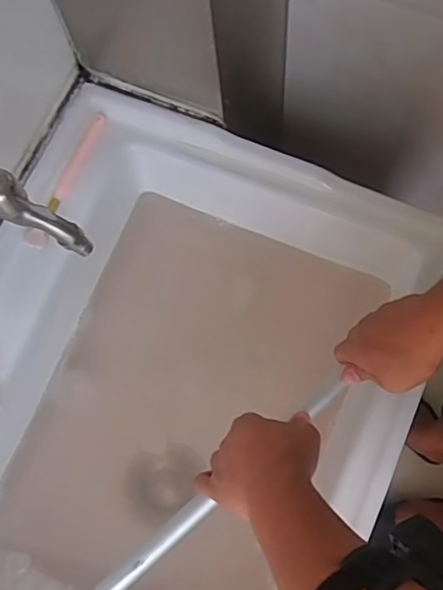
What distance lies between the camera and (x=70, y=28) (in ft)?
2.136

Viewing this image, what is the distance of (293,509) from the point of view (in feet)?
1.223

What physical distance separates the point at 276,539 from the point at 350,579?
0.068m

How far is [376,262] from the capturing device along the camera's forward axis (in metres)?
0.685

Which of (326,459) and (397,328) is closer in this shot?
(397,328)

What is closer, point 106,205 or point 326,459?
point 326,459

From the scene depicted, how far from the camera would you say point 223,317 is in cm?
73.7

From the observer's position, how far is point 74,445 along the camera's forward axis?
68.5 cm

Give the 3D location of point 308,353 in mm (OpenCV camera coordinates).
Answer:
(114, 77, 708)

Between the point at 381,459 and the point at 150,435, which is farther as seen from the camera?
the point at 150,435

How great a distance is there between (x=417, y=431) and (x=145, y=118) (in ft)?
2.869

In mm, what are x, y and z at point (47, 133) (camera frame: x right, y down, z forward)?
(-205, -188, 686)

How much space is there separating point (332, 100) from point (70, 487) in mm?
681

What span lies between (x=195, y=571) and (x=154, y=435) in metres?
0.174

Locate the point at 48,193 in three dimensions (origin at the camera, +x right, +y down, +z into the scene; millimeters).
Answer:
(-201, -116, 669)

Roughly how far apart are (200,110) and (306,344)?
1.029 ft

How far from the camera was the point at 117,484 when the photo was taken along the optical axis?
696mm

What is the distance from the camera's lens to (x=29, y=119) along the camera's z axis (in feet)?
2.682

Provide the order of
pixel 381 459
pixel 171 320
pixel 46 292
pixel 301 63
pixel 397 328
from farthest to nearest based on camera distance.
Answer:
pixel 301 63, pixel 171 320, pixel 46 292, pixel 381 459, pixel 397 328

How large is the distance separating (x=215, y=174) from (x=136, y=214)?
0.493 ft

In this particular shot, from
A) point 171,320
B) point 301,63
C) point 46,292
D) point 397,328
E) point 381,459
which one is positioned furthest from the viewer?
point 301,63

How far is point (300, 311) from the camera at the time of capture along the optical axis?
724 millimetres

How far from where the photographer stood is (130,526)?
691 millimetres
